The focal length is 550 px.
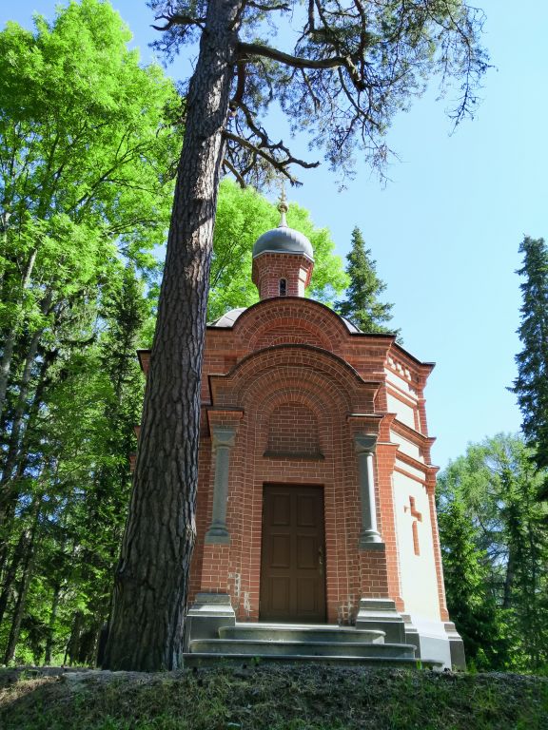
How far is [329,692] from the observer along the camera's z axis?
3906 mm

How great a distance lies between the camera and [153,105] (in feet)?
42.6

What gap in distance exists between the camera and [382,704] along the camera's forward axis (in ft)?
12.3

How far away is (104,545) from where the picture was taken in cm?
1485

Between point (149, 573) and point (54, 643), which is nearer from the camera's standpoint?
point (149, 573)

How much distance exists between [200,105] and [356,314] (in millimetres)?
17456

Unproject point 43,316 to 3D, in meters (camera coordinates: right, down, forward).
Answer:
(-4.54, -0.94, 10.83)

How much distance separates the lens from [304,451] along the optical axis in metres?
9.68

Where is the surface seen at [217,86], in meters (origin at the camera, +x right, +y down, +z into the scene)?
(-0.73, -3.62, 7.13)

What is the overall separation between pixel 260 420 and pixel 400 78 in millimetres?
6146

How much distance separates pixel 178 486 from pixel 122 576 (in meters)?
0.86

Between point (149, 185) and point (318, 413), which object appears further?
point (149, 185)

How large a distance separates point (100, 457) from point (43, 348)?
4.98 meters

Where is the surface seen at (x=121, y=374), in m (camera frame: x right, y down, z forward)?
(-5.39, 0.32, 19.45)

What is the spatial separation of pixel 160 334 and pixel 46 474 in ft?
28.8

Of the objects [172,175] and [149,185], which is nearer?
[172,175]

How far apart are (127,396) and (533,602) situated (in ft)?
53.5

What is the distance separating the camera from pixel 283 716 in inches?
141

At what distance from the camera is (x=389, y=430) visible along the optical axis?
10.4 metres

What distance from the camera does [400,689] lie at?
3947mm

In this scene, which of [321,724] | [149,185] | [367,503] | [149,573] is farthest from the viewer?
[149,185]

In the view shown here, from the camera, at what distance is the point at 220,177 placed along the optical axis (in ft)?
23.3

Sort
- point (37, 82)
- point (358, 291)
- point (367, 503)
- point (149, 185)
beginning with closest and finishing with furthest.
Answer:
point (367, 503), point (37, 82), point (149, 185), point (358, 291)
